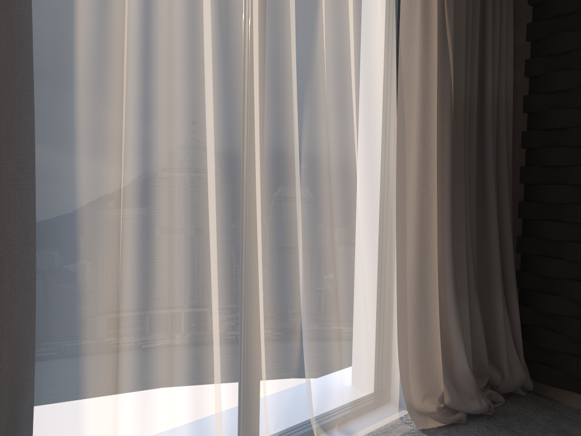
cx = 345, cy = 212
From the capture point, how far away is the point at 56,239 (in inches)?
51.8

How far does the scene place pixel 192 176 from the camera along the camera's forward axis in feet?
5.11

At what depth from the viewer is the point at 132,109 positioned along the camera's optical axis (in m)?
1.48

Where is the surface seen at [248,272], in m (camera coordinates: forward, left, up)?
(1.70, 0.33, -0.20)

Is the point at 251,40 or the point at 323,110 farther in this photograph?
the point at 323,110

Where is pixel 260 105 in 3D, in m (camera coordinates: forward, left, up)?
(1.80, 0.31, 0.39)

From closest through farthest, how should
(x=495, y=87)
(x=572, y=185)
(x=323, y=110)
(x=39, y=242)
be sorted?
(x=39, y=242) < (x=323, y=110) < (x=572, y=185) < (x=495, y=87)

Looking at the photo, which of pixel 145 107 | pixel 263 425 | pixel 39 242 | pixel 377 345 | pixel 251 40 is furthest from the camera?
pixel 377 345

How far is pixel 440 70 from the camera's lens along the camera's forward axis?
2394 mm

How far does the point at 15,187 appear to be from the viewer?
3.85 ft

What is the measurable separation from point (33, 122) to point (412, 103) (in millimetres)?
1543

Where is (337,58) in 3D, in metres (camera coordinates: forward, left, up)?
(2.00, 0.03, 0.62)

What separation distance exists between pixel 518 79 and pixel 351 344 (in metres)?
1.85

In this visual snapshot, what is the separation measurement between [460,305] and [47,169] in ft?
6.32

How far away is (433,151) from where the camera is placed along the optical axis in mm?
2354

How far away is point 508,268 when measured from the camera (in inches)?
111

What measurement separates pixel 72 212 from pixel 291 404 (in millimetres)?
1071

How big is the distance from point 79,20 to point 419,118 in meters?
1.48

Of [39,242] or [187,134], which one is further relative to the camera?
[187,134]

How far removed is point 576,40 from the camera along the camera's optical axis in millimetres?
2579

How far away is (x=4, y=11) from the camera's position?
1145 mm

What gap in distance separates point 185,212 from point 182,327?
1.22 feet

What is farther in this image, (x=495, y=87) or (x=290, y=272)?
(x=495, y=87)
